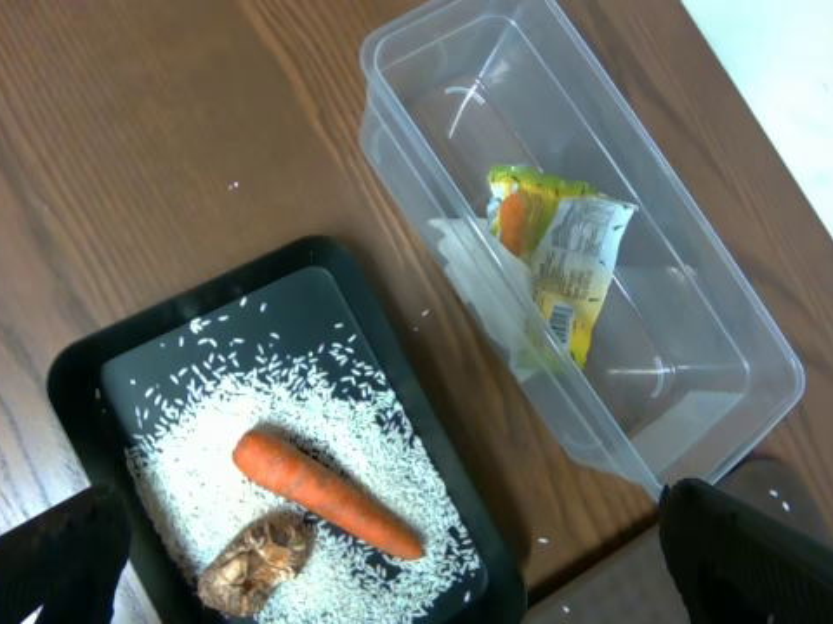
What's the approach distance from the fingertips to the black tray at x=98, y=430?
about 7.8in
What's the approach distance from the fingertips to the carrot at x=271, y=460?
about 7.4in
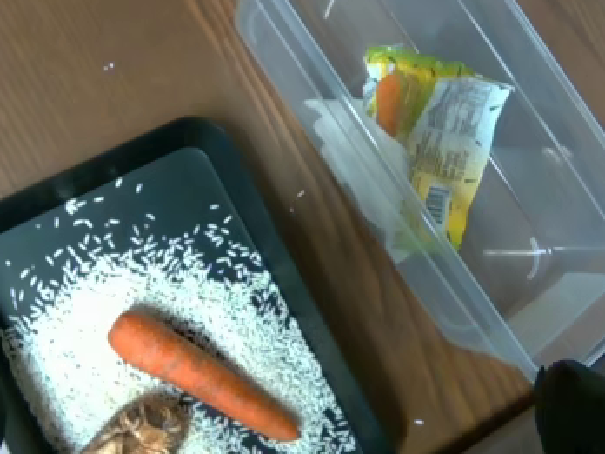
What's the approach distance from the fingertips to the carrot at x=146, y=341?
about 7.4in
